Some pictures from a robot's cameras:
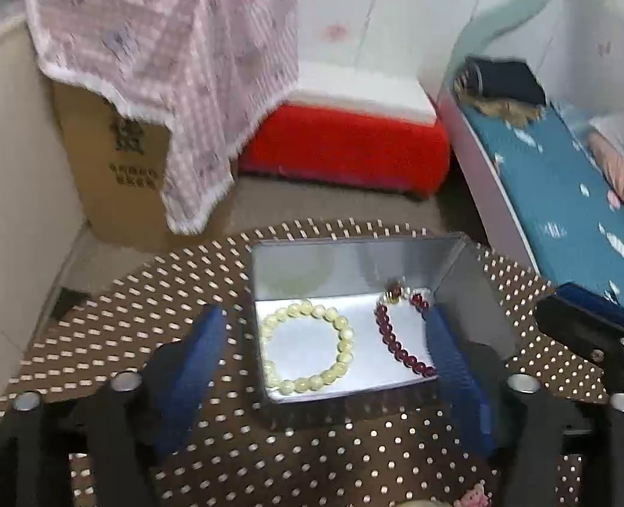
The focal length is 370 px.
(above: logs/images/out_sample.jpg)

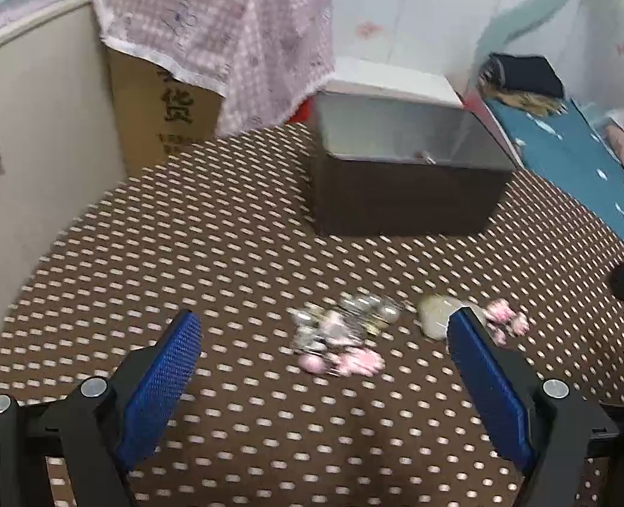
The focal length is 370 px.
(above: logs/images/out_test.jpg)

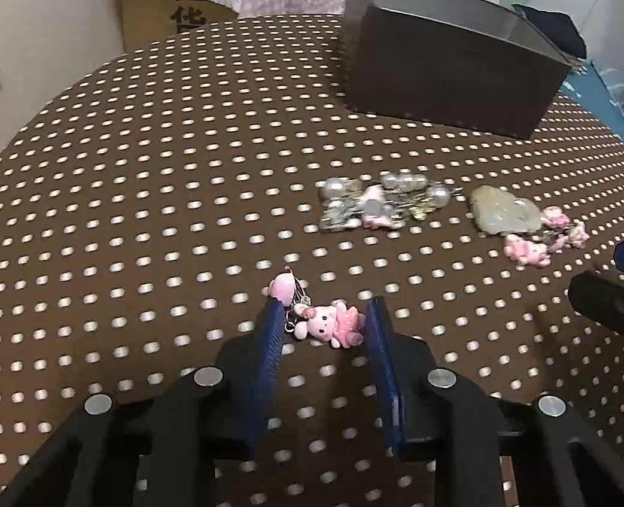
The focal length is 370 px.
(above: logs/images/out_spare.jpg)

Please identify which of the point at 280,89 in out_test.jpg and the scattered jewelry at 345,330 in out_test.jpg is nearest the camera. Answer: scattered jewelry at 345,330 in out_test.jpg
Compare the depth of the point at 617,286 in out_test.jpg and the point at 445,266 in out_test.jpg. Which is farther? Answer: point at 445,266 in out_test.jpg
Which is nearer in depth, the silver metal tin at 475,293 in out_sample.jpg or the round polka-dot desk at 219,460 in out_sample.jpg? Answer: round polka-dot desk
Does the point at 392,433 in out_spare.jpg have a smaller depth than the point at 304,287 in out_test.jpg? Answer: yes
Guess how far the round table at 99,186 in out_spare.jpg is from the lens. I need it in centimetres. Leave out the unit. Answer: 15.4
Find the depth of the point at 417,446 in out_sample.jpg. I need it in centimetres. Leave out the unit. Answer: 21.0
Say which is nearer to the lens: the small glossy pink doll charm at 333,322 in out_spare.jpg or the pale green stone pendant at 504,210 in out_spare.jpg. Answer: small glossy pink doll charm
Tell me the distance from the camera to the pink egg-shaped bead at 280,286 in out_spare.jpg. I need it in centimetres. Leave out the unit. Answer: 13.6
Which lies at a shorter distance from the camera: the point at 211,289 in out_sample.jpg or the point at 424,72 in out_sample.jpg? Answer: point at 211,289 in out_sample.jpg
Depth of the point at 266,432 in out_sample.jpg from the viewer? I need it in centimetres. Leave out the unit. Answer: 20.6
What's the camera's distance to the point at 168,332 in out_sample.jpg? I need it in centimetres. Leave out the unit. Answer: 23.9
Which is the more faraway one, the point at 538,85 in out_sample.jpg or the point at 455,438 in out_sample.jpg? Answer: point at 538,85 in out_sample.jpg
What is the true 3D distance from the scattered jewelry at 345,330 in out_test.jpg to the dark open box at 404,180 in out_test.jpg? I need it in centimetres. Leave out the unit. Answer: 10.2
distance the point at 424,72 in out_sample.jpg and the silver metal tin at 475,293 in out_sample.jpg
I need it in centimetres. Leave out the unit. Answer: 143.1
